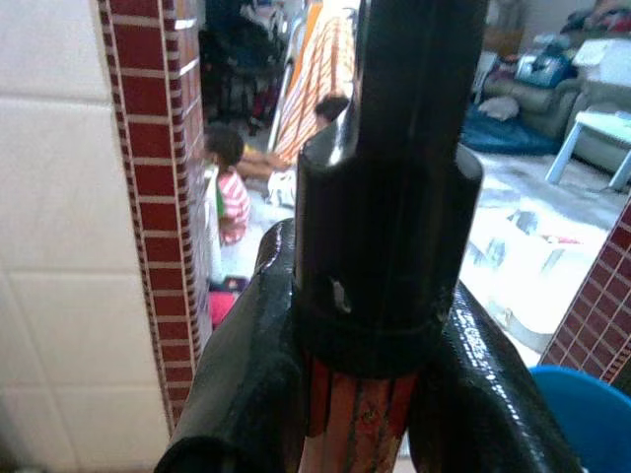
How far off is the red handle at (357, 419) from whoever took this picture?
0.065 meters.
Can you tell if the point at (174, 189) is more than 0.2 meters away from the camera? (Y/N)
Y.
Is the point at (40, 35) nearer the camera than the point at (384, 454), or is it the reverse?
The point at (384, 454).
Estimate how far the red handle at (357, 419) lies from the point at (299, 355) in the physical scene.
0.016 meters.
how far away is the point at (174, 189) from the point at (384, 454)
0.474 meters.
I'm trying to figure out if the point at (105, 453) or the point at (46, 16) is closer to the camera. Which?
The point at (46, 16).
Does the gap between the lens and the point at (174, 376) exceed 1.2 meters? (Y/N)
N.
